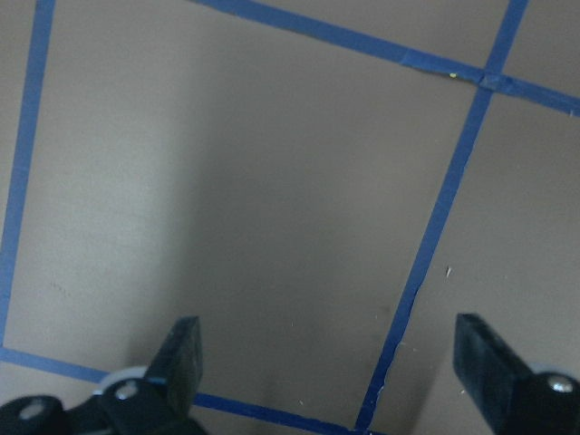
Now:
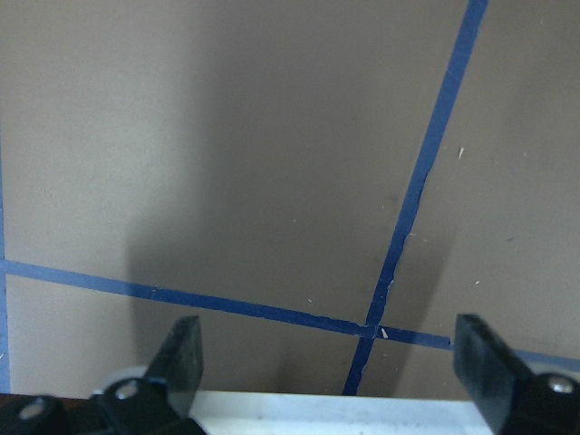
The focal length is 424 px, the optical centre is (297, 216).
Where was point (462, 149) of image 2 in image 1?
[450, 269]
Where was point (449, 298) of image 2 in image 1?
[435, 406]
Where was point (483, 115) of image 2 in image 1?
[469, 240]
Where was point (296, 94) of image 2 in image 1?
[302, 212]
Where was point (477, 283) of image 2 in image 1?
[462, 393]
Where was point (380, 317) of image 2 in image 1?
[369, 422]
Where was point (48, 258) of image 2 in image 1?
[47, 348]
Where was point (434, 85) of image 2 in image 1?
[426, 212]
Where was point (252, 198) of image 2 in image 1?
[254, 301]
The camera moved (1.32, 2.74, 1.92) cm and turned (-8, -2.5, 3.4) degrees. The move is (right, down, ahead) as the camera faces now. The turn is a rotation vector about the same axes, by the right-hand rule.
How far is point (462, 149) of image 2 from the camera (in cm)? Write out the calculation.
Match in image 1: (450, 269)
Lens distortion: small
With the camera's turn undone = (450, 269) rotated by (8, 2.5, -3.4) degrees = (471, 200)
Disparity in y = 200 − 149 = 51 px
Pixels from centre = 200 − 216 = -16 px
Depth = (focal length × move down − pixels from centre × move ahead) / disparity = (424 × 2.74 − (-16) × 1.92) / 51 = (1161.76 − (-30.72)) / 51 = 1192.48 / 51 = 23.4 cm
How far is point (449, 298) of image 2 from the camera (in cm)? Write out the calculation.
Match in image 1: (435, 406)
Lens distortion: small
With the camera's turn undone = (435, 406) rotated by (8, 2.5, -3.4) degrees = (457, 332)
Disparity in y = 332 − 298 = 34 px
Pixels from centre = 332 − 216 = 116 px
Depth = (focal length × move down − pixels from centre × move ahead) / disparity = (424 × 2.74 − 116 × 1.92) / 34 = (1161.76 − 222.72) / 34 = 939.04 / 34 = 27.6 cm
